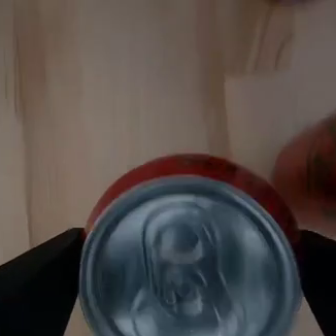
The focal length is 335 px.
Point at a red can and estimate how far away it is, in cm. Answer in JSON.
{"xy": [189, 270], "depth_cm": 8.7}
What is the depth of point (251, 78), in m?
0.213
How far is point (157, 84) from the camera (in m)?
0.220
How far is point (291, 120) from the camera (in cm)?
20.9
